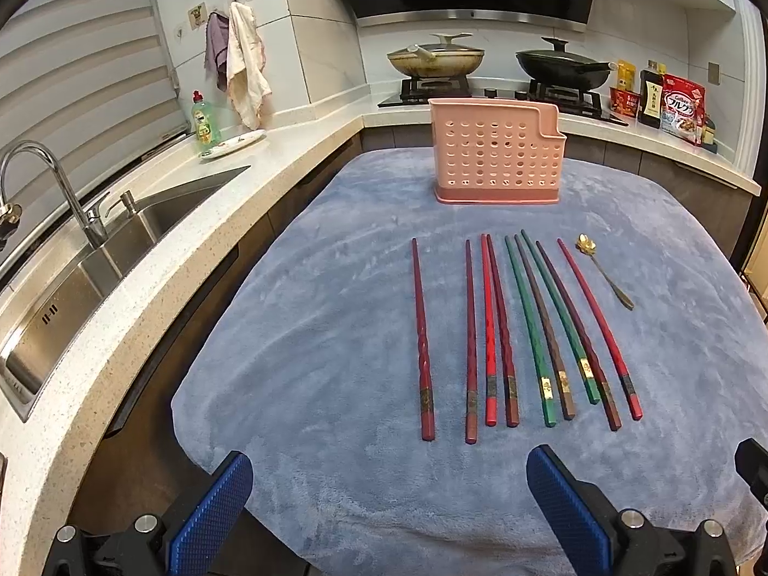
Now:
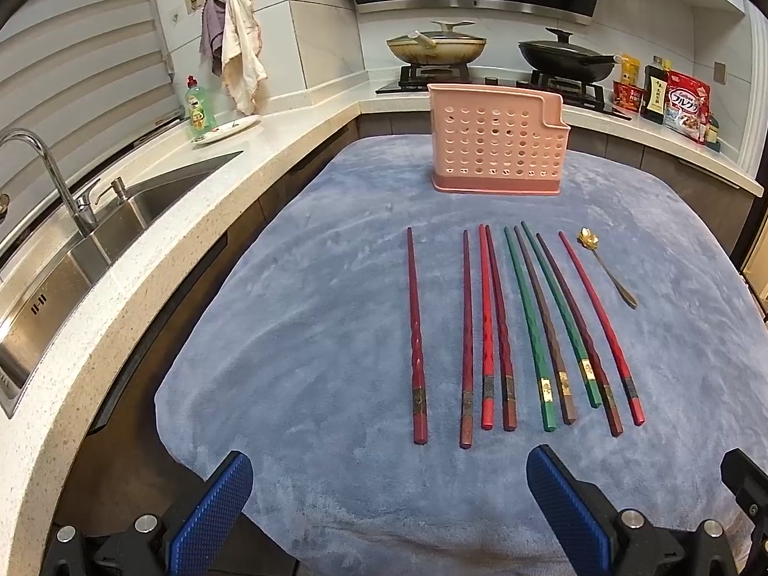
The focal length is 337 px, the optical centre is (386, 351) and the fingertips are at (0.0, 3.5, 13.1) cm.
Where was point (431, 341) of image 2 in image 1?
[436, 345]
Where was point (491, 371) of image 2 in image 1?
[494, 372]
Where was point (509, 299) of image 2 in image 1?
[510, 304]
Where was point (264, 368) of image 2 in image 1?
[279, 372]
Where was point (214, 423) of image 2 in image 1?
[231, 424]
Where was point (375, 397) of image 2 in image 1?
[385, 396]
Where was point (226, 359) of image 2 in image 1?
[242, 364]
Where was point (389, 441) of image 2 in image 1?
[399, 438]
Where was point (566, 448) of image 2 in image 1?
[567, 442]
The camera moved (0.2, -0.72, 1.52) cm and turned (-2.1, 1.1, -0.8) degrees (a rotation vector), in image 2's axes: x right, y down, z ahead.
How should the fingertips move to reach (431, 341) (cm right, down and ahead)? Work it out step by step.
Same point in image 1: (436, 345)
Lens distortion: small
Without the rotation = (436, 345) rotated by (2.1, -1.1, 0.8) degrees = (430, 333)
Disparity in y = 333 − 341 = -8 px, too small to triangulate
Estimated depth ≈ 25.9 cm
Right of the camera = (x − centre x) × depth ÷ focal length = (431 − 386) × 25.9 ÷ 337 = 3.5 cm
Down from the camera = (y − centre y) × depth ÷ focal length = (341 − 351) × 25.9 ÷ 337 = -0.8 cm
Offset = (right, down, depth) − fingertips = (3.5, -0.8, 25.9) − (0.0, 3.5, 13.1) = (3.5, -4.3, 12.8) cm
Between the fingers? no
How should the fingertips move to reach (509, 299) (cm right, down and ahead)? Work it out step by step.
Same point in image 1: (510, 304)
Lens distortion: small
Without the rotation = (510, 304) rotated by (2.1, -1.1, 0.8) degrees = (504, 293)
Disparity in y = 293 − 299 = -6 px, too small to triangulate
Estimated depth ≈ 28.1 cm
Right of the camera ≈ 10.8 cm
Down from the camera ≈ -4.6 cm
Offset = (right, down, depth) − fingertips = (10.8, -4.6, 28.1) − (0.0, 3.5, 13.1) = (10.8, -8.1, 15.0) cm
Between the fingers? no
